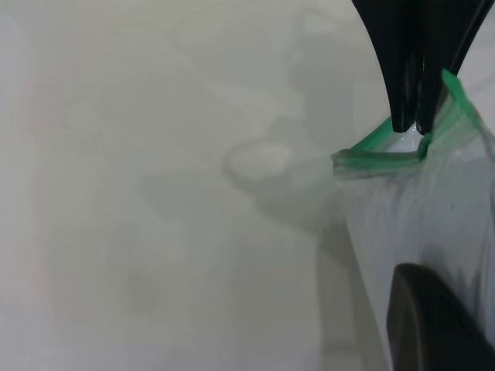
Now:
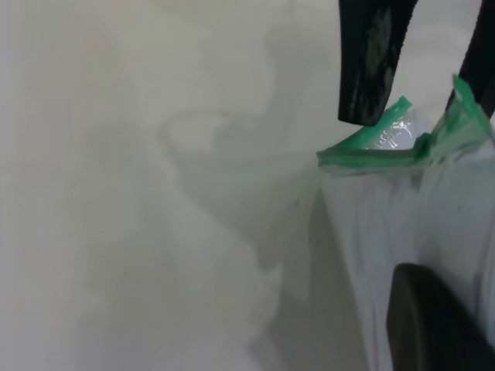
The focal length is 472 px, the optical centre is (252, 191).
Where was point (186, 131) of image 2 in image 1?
[215, 180]
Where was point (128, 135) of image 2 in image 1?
[163, 196]
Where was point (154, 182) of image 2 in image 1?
[195, 236]
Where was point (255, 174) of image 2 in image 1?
[289, 208]
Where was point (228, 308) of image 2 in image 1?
[287, 347]
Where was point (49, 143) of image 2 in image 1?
[93, 218]
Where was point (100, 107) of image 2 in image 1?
[134, 175]
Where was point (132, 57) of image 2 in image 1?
[154, 121]
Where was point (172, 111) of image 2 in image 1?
[200, 164]
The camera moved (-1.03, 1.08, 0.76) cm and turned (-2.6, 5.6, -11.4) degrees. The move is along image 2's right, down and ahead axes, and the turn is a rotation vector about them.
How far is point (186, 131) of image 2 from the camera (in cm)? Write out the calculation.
In image 1: (215, 180)
Lens distortion: small
Without the rotation = (215, 180) rotated by (2.6, -5.6, 11.4) degrees = (173, 147)
Parallax in y = 147 - 131 = 16 px
Pixels from centre = 147 - 191 = -44 px
Depth = (focal length * move down - pixels from centre * move ahead) / parallax = (472 * 1.08 - (-44) * 0.76) / 16 = (509.76 - (-33.44)) / 16 = 543.2 / 16 = 34.0 cm
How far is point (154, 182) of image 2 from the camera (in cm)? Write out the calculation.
In image 1: (195, 236)
Lens distortion: small
Without the rotation = (195, 236) rotated by (2.6, -5.6, 11.4) degrees = (142, 198)
Parallax in y = 198 - 182 = 16 px
Pixels from centre = 198 - 191 = 7 px
Depth = (focal length * move down - pixels from centre * move ahead) / parallax = (472 * 1.08 - 7 * 0.76) / 16 = (509.76 - 5.32) / 16 = 504.44 / 16 = 31.5 cm
